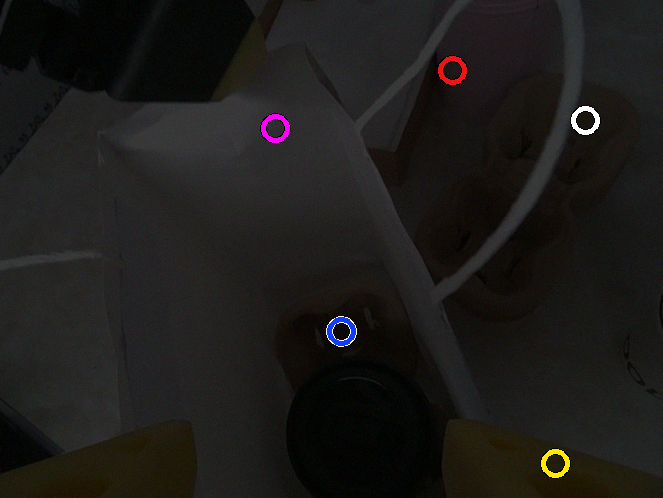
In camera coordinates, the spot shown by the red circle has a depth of 18 in.
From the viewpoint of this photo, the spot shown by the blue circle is 15 in away.
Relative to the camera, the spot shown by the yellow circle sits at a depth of 3 in.
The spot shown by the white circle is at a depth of 16 in.
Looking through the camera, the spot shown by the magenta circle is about 10 in away.
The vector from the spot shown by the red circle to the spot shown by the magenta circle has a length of 11 in.
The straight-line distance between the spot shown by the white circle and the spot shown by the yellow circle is 16 in.
